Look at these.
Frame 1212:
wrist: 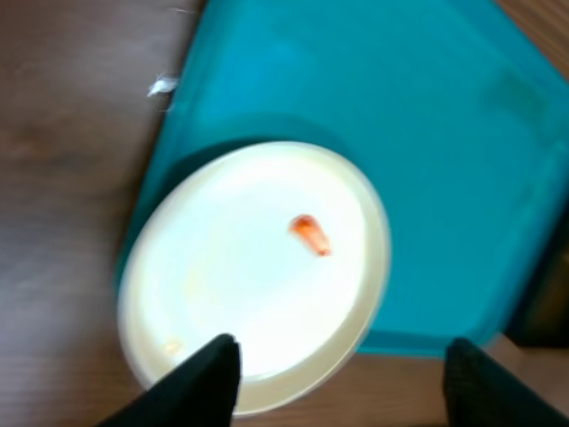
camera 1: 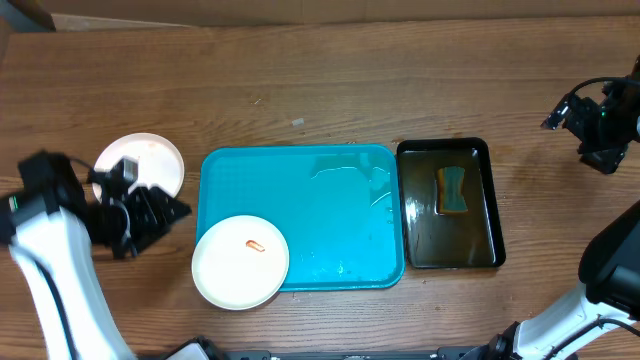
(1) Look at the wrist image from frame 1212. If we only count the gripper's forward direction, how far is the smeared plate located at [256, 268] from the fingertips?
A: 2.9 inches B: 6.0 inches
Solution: B
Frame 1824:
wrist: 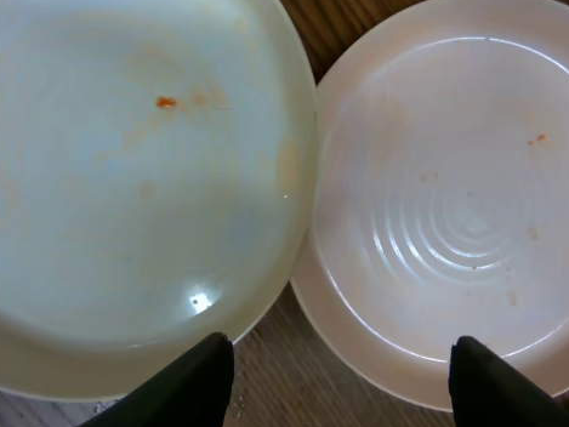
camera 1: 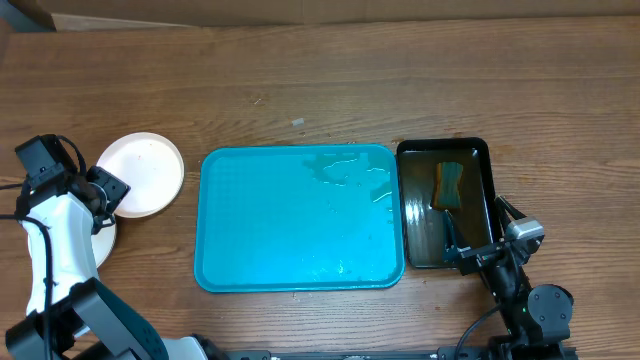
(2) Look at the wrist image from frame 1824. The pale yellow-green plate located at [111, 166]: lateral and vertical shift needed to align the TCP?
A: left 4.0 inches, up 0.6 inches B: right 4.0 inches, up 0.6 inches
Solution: A
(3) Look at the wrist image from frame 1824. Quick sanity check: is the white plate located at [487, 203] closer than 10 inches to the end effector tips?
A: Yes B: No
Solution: A
